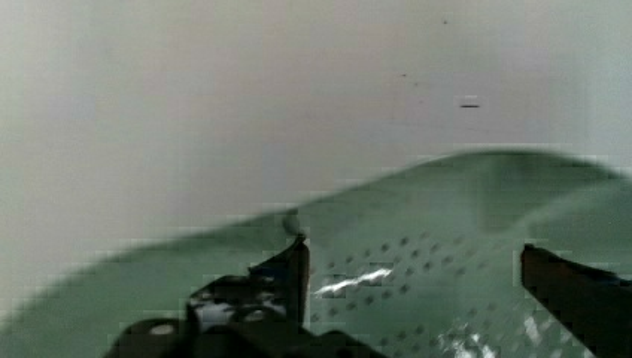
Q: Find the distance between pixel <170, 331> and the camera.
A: 9.6cm from the camera.
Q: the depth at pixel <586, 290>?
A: Its depth is about 13.1cm.
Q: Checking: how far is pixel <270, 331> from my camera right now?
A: Maybe 9.8cm.
